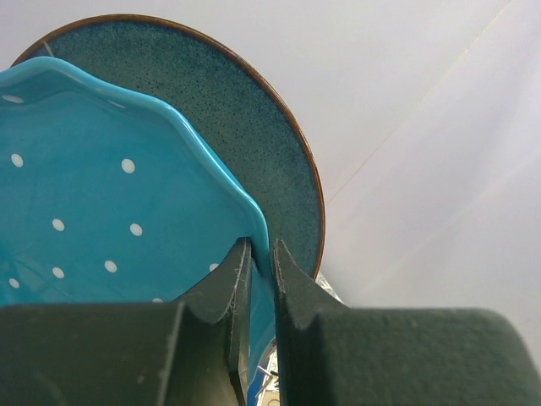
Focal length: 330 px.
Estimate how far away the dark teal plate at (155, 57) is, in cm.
15.8
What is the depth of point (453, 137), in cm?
72.0
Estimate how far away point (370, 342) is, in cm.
3.1
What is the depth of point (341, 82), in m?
0.56
